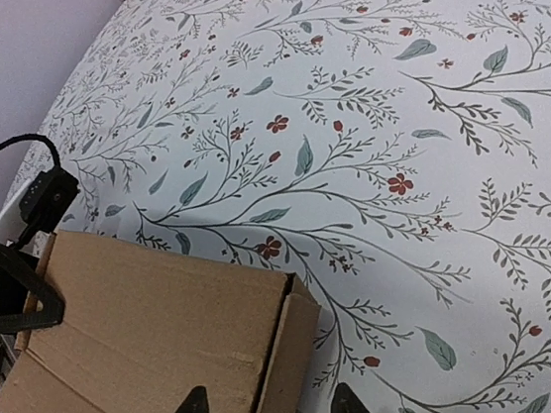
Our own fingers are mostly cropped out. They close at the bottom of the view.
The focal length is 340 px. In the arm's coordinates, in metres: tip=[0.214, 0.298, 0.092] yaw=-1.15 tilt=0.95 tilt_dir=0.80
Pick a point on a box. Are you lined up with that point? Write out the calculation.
Box: at (159, 324)
Going straight down, the gripper lands at: (343, 382)
Error right in the picture: about -0.067 m
Error up in the picture: about 0.029 m
Picture right, in the arm's axes = (cos(yaw), sin(yaw)) = (cos(-1.15), sin(-1.15)) = (0.408, -0.913)
Picture up, in the arm's axes = (-sin(yaw), cos(yaw)) = (0.913, 0.408)
Move = error right * picture right + error up * picture up = -0.067 * (0.408, -0.913) + 0.029 * (0.913, 0.408) = (-0.001, 0.073) m
Target = tip + move = (0.214, 0.298) + (-0.001, 0.073) = (0.213, 0.371) m
Length of the move = sqrt((-0.001)^2 + 0.073^2) = 0.073 m
Lined up (within 0.02 m)? 0.073 >= 0.02, so no
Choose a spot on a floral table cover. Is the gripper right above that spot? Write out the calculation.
Floral table cover: at (375, 144)
Going straight down, the gripper lands at: (343, 382)
Error right in the picture: about 0.035 m
Error up in the picture: about 0.138 m
Picture right, in the arm's axes = (cos(yaw), sin(yaw)) = (cos(-1.15), sin(-1.15)) = (0.408, -0.913)
Picture up, in the arm's axes = (-sin(yaw), cos(yaw)) = (0.913, 0.408)
Move = error right * picture right + error up * picture up = 0.035 * (0.408, -0.913) + 0.138 * (0.913, 0.408) = (0.140, 0.024) m
Target = tip + move = (0.214, 0.298) + (0.140, 0.024) = (0.354, 0.322) m
Length of the move = sqrt(0.140^2 + 0.024^2) = 0.142 m
Lined up (within 0.02 m)? 0.142 >= 0.02, so no
